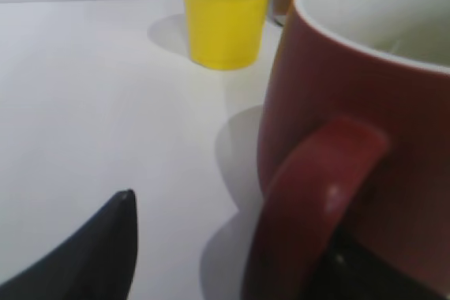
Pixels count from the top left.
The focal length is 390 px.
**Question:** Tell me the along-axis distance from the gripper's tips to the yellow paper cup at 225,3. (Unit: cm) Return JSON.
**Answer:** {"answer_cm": 12.6}

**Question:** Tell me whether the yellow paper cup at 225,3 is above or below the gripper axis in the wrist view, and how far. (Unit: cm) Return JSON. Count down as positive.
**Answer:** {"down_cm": -5.6}

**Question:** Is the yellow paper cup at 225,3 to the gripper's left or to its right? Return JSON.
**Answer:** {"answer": "right"}

